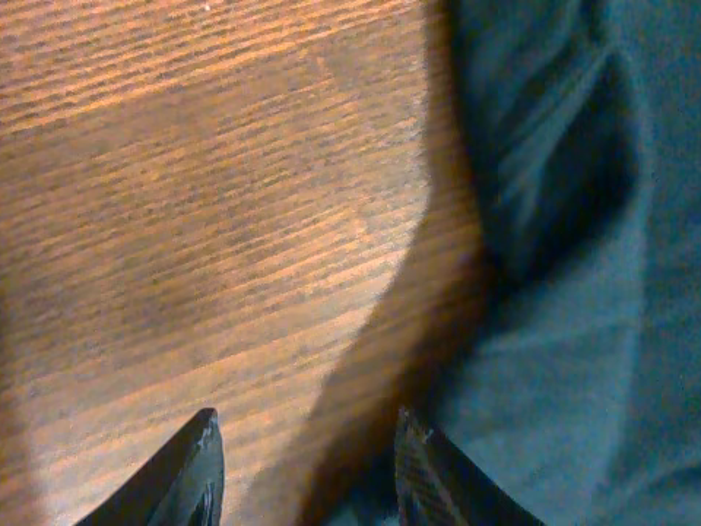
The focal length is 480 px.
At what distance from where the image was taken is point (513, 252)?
5.20 inches

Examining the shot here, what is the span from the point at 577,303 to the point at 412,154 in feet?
0.191

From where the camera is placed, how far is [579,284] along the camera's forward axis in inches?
4.97

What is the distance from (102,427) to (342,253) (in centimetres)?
7.8

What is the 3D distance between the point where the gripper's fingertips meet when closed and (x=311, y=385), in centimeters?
3.7

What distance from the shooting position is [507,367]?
0.126 meters

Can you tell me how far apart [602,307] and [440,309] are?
41 mm

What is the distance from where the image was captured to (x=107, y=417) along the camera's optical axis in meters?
0.118

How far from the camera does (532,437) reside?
0.425ft

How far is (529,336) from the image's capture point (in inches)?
4.97

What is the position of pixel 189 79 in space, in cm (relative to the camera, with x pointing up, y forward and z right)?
(4.5, 11.3, -4.0)

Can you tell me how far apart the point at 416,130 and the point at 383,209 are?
0.076ft

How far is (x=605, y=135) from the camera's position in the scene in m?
0.126

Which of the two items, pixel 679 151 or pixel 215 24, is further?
pixel 679 151

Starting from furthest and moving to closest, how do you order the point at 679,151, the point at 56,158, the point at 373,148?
the point at 679,151 > the point at 373,148 > the point at 56,158

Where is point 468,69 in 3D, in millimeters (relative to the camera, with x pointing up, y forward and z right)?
(51, 127, 31)

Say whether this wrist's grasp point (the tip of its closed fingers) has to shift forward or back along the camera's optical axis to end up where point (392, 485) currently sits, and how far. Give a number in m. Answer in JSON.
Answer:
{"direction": "forward", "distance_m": 0.033}

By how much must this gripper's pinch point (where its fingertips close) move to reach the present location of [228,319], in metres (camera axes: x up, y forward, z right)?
(0.019, 0.028, -0.024)

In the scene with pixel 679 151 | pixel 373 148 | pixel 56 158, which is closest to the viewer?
pixel 56 158

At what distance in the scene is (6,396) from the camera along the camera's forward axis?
0.110 m

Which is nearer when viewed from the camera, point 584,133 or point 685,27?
point 584,133

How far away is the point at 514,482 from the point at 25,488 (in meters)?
0.128

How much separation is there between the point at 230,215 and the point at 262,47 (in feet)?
0.141

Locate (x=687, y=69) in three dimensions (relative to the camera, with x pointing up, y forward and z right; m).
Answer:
(0.058, 0.150, 0.101)

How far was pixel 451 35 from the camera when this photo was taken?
0.426 feet

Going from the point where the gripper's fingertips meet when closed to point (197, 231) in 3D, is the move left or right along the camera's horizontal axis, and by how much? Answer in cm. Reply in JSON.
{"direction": "left", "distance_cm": 3.0}

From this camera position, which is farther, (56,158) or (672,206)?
(672,206)
